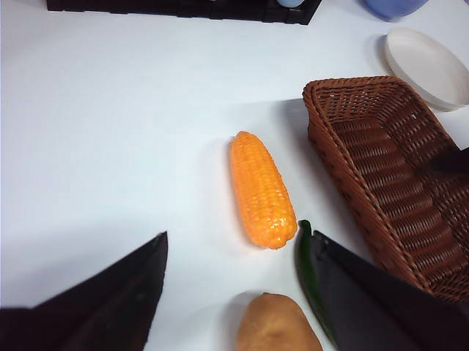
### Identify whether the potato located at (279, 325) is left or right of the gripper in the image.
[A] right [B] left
A

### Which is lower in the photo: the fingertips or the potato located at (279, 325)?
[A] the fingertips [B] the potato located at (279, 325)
B

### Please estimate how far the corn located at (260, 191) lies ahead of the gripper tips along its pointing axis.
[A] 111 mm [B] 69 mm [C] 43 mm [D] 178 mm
D

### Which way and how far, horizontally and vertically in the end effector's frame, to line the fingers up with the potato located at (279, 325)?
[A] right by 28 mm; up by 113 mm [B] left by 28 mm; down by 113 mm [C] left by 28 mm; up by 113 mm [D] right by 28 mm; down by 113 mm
D

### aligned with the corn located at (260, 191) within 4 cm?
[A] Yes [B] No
B

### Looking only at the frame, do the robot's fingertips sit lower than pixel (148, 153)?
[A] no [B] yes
B

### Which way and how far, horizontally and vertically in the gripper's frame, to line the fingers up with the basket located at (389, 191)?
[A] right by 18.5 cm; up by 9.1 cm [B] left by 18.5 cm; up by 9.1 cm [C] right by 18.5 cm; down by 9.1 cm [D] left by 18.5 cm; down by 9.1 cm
C

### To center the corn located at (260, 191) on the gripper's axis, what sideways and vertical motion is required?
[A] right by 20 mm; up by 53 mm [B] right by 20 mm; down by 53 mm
B

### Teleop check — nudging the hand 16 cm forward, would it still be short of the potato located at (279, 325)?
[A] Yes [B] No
B

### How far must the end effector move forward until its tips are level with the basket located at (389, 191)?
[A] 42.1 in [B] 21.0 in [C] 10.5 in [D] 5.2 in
C

